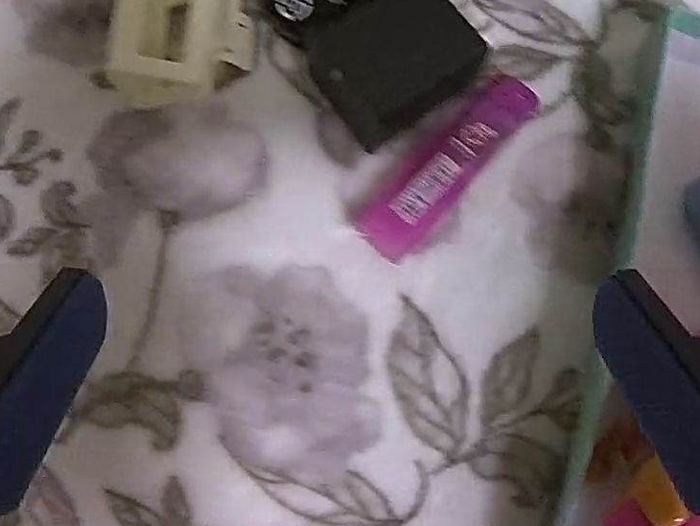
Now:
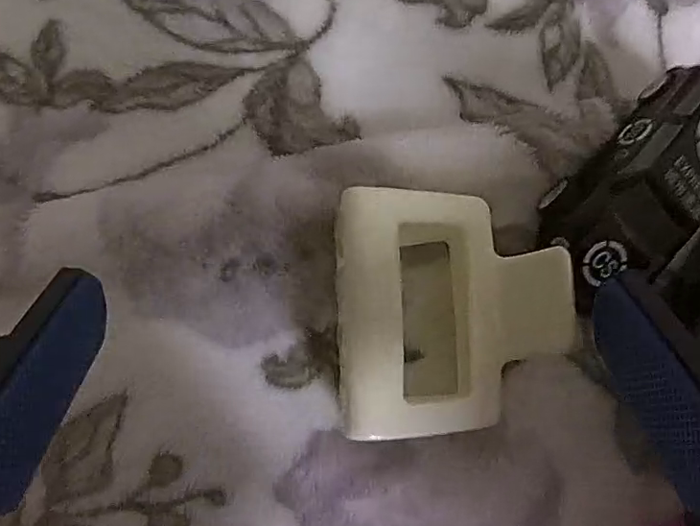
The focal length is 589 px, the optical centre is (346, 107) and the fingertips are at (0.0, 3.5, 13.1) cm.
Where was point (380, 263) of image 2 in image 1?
out of view
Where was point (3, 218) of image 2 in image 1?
out of view
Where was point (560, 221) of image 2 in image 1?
out of view
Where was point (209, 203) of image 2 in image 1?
out of view
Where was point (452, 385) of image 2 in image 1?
[173, 57]
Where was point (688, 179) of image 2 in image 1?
out of view
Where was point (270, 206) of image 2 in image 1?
out of view
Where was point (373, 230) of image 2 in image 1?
out of view
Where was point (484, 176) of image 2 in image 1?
out of view
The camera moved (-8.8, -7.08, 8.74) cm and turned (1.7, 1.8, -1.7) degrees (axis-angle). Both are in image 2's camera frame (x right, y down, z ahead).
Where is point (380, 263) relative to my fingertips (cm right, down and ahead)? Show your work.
Match in image 1: out of view, so can't triangulate
Depth by eye: about 11.3 cm
Right of the camera = (x - centre x) * depth / focal length = (380 - 346) * 11.3 / 589 = 0.7 cm
Down from the camera = (y - centre y) * depth / focal length = (263 - 107) * 11.3 / 589 = 3.0 cm
From the fingertips = (right, down, depth) - fingertips = (0.7, 3.0, 11.3) - (0.0, 3.5, 13.1) = (0.7, -0.5, -1.8) cm
Between the fingers? yes
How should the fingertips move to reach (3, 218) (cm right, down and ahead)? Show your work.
Match in image 1: out of view, so can't triangulate
Depth by eye: about 12.6 cm
Right of the camera: about -8.5 cm
Down from the camera: about 2.7 cm
From the fingertips = (right, down, depth) - fingertips = (-8.5, 2.7, 12.6) - (0.0, 3.5, 13.1) = (-8.5, -0.8, -0.5) cm
Between the fingers? no
